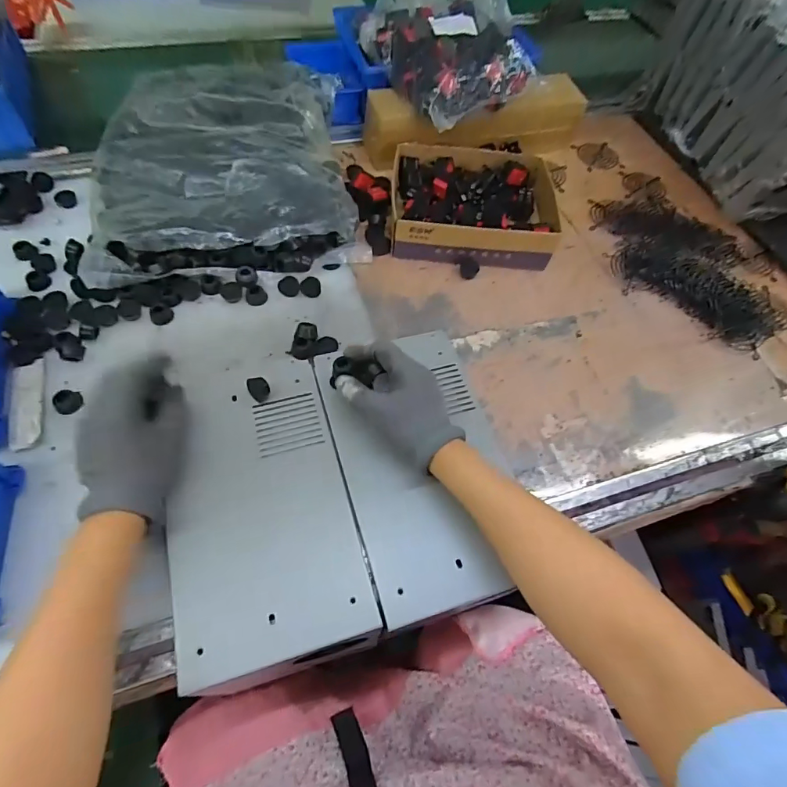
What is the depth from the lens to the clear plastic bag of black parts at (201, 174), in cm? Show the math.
Edge pixels: (91, 203), (356, 205)
Actual size across the line of sight ≈ 34.0 cm
Size in pixels = √((356 - 91)² + (205 - 203)²) = 265 px
Focal length ≈ 460 px
Distance from the camera = focal length · actual size / size in pixels = 460 · 34.0 / 265 = 59.0 cm
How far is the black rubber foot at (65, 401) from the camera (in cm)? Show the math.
Edge pixels: (52, 402), (83, 402)
Actual size across the line of sight ≈ 3.1 cm
Size in pixels = 83 - 52 = 31 px
Distance from the camera = focal length · actual size / size in pixels = 460 · 3.1 / 31 = 46.0 cm
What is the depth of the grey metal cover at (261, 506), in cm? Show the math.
Edge pixels: (274, 360), (274, 678)
Actual size across the line of sight ≈ 28.8 cm
Size in pixels = 678 - 360 = 318 px
Distance from the camera = focal length · actual size / size in pixels = 460 · 28.8 / 318 = 41.7 cm
